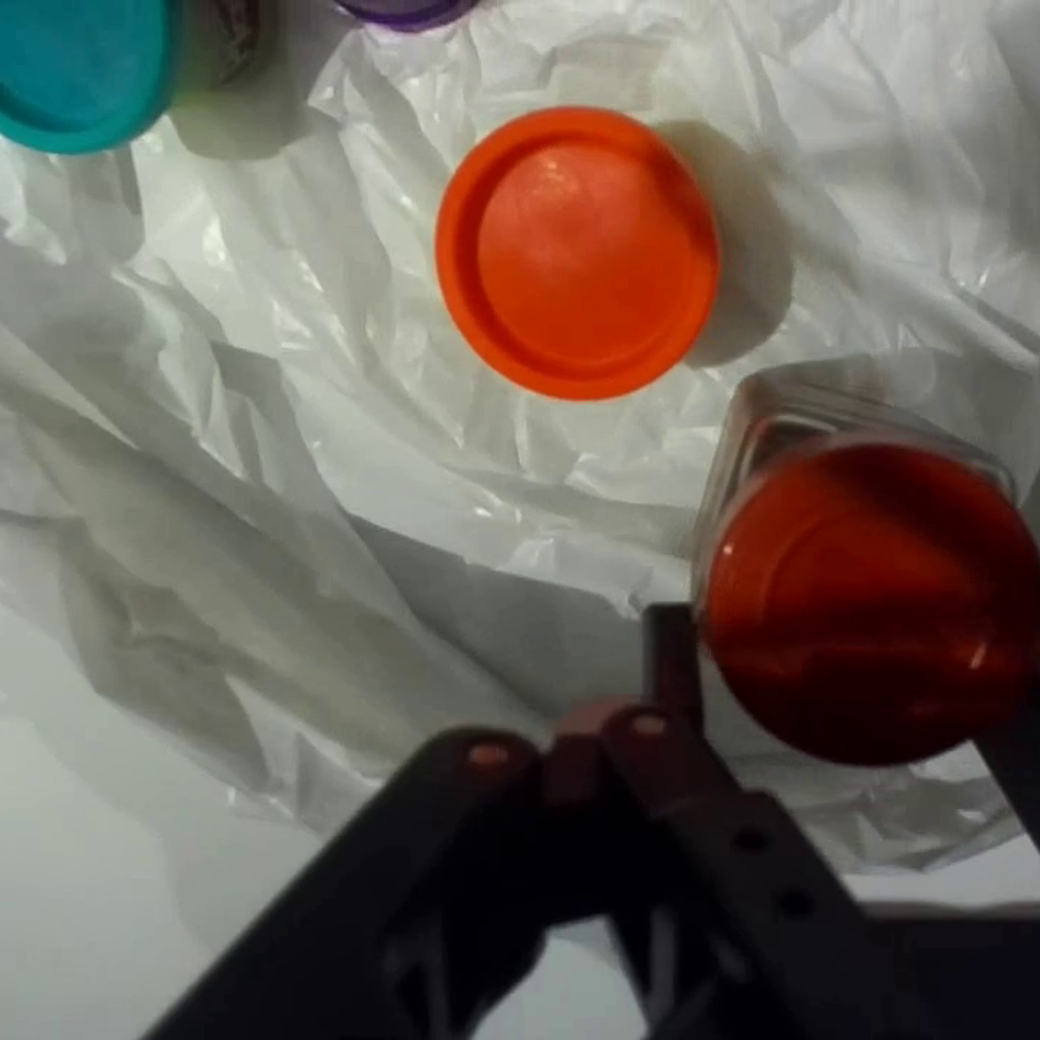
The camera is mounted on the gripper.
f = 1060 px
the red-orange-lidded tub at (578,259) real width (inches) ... 2
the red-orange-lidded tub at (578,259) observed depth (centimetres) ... 19
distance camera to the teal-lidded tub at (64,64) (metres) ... 0.19
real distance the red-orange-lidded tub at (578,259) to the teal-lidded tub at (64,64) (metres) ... 0.10
